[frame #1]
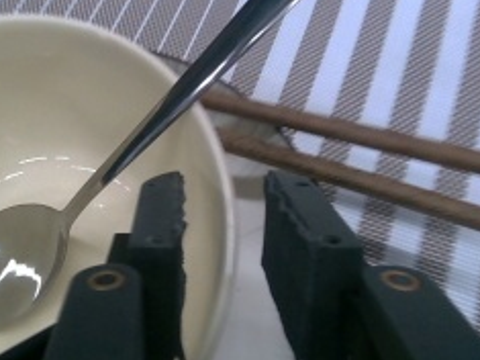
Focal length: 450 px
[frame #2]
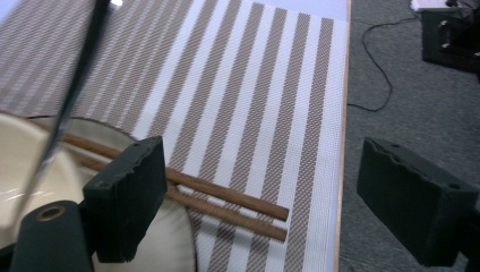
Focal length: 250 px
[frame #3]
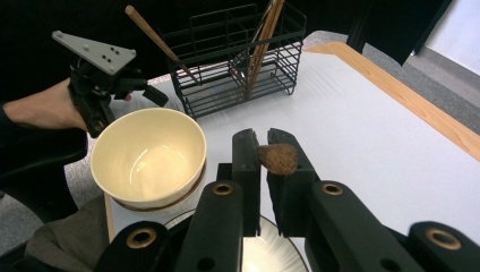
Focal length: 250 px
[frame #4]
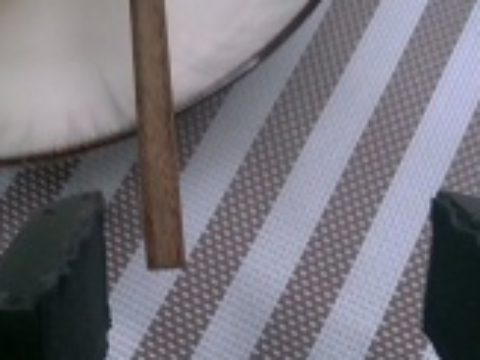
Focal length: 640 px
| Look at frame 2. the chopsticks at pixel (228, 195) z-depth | 13 cm |
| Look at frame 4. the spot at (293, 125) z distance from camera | 16 cm |
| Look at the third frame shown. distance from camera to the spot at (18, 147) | 40 cm |
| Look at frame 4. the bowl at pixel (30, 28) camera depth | 15 cm |
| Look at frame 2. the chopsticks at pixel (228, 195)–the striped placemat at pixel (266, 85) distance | 11 cm |
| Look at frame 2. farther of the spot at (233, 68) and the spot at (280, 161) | the spot at (233, 68) |
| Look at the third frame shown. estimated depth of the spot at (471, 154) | 39 cm |
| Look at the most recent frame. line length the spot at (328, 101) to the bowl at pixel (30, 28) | 8 cm |
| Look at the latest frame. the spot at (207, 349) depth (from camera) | 14 cm |
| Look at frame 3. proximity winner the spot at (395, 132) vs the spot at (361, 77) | the spot at (395, 132) |
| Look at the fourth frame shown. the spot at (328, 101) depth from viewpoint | 16 cm |
